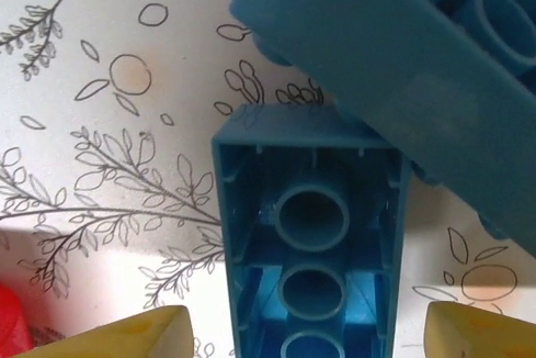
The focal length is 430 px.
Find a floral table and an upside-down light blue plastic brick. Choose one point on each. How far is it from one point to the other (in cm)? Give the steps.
Floral table: at (82, 62), depth: about 9.0 cm
Upside-down light blue plastic brick: at (311, 304), depth: about 8.3 cm
Gap across the image: about 6.8 cm
Depth gap = 9.0 - 8.3 = 0.7 cm
Straight-line distance = sqrt(gap across the image^2 + depth gap^2) = sqrt(6.8^2 + 0.7^2) = 6.8 cm
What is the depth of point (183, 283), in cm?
11.1
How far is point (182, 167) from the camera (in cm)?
9.7
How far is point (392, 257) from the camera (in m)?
0.073
